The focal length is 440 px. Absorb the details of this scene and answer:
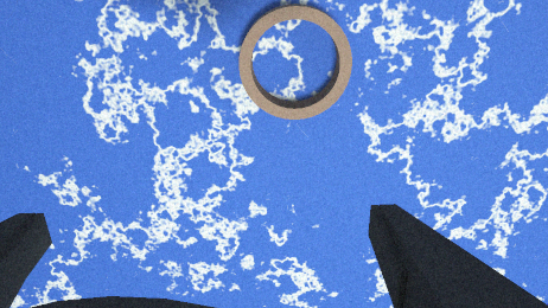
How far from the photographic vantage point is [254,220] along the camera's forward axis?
467 mm

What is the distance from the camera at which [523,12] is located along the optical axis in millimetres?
384

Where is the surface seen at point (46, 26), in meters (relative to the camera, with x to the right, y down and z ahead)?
(-0.201, -0.113, 0.391)

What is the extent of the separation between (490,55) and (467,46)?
22mm

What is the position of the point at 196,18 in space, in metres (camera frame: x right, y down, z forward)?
(-0.068, -0.118, 0.388)

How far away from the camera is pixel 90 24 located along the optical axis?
390 millimetres

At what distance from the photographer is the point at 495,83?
16.06 inches

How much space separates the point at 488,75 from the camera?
40.5 cm

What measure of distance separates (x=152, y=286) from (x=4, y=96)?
0.252m

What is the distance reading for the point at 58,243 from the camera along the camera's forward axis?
1.575 feet

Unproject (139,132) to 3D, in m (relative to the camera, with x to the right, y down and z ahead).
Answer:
(-0.131, -0.021, 0.429)

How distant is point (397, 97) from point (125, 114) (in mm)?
258

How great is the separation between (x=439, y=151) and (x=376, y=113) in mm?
75

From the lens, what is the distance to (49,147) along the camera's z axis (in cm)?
43.6

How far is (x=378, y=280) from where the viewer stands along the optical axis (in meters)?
0.495

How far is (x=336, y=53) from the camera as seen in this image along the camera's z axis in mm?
399
